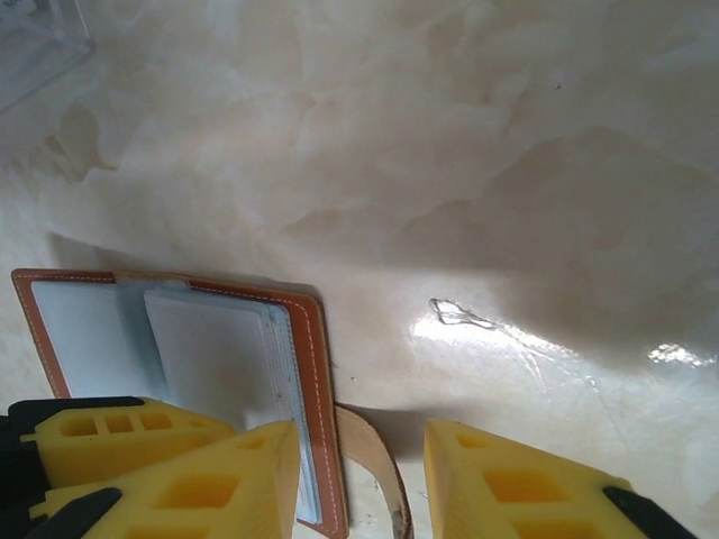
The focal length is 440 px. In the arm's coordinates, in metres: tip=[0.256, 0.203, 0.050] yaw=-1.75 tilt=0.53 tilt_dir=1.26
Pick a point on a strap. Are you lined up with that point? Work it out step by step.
Strap: pixel (363, 446)
Going straight down, the gripper lands at: (434, 351)
Error right in the picture: about -0.023 m
Error up in the picture: about -0.044 m
Picture right, in the arm's axes = (cos(yaw), sin(yaw)) = (cos(-1.75), sin(-1.75)) = (-0.178, -0.984)
Picture up, in the arm's axes = (-sin(yaw), cos(yaw)) = (0.984, -0.178)
Move = error right * picture right + error up * picture up = -0.023 * (-0.178, -0.984) + (-0.044) * (0.984, -0.178) = (-0.039, 0.030) m
Target = tip + move = (0.256, 0.203) + (-0.039, 0.030) = (0.217, 0.233) m
Length of the move = sqrt((-0.039)^2 + 0.030^2) = 0.049 m
Lined up (within 0.02 m)? 0.049 >= 0.02, so no
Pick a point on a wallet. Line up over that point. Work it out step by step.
Wallet: pixel (233, 353)
Going straight down, the gripper lands at: (434, 351)
Error right in the picture: about -0.069 m
Error up in the picture: about -0.016 m
Picture right, in the arm's axes = (cos(yaw), sin(yaw)) = (cos(-1.75), sin(-1.75)) = (-0.178, -0.984)
Picture up, in the arm's axes = (-sin(yaw), cos(yaw)) = (0.984, -0.178)
Move = error right * picture right + error up * picture up = -0.069 * (-0.178, -0.984) + (-0.016) * (0.984, -0.178) = (-0.003, 0.071) m
Target = tip + move = (0.256, 0.203) + (-0.003, 0.071) = (0.253, 0.274) m
Length of the move = sqrt((-0.003)^2 + 0.071^2) = 0.071 m
Already lined up (within 0.02 m)? 0.071 >= 0.02, so no
